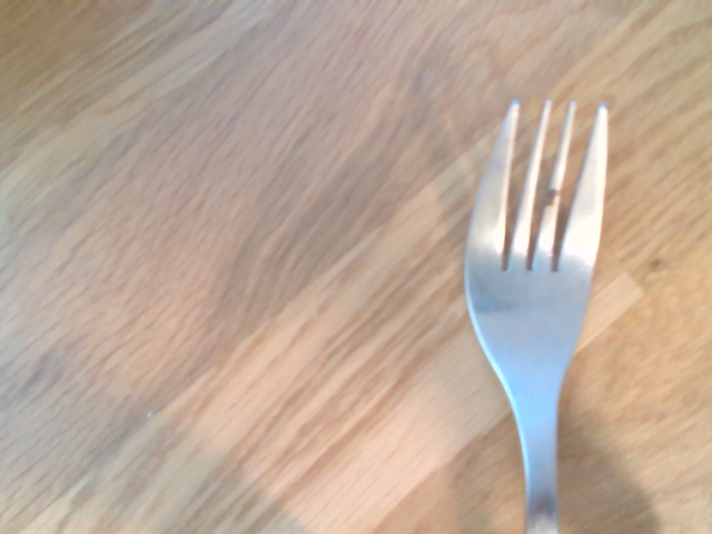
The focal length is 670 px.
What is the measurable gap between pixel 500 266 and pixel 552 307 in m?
0.01

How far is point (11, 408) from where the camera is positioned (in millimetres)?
138

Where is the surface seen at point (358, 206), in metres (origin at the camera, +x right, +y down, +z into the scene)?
(0.000, -0.012, 0.145)

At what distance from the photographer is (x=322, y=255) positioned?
5.67 inches

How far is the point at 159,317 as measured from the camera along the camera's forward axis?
0.463 feet

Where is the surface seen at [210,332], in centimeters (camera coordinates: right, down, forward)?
(-3.1, 1.5, 14.2)

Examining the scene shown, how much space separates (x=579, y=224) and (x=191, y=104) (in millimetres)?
86

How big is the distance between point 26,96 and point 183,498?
89 mm

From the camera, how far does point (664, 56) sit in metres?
0.15

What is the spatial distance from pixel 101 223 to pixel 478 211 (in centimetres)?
7.9

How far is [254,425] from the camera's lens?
5.57 inches

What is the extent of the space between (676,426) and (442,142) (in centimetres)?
7.9

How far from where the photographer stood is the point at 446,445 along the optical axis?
0.473ft

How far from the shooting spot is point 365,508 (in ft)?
0.47

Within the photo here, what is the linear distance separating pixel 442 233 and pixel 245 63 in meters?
0.06

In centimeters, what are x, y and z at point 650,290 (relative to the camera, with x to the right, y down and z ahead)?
(6.3, 0.7, 14.8)

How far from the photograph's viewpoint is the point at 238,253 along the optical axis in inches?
5.62

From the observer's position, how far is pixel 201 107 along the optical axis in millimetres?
143
